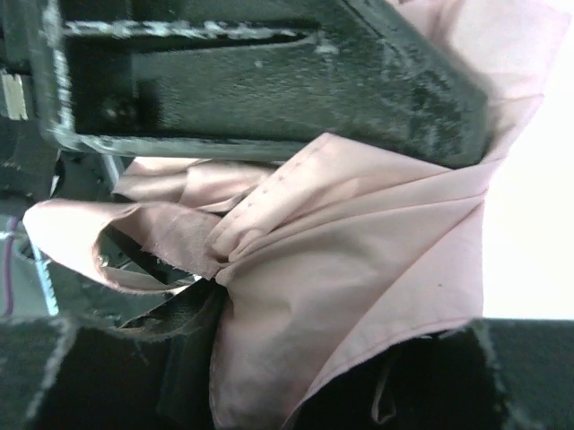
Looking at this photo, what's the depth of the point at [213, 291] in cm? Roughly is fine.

~9 cm.

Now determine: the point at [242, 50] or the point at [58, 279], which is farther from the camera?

The point at [58, 279].

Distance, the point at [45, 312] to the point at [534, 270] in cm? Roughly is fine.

~50 cm.

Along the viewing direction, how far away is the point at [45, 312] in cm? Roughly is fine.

~38 cm.

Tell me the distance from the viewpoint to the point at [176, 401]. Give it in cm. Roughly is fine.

~3 cm.

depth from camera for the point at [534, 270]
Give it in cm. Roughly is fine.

~32 cm.

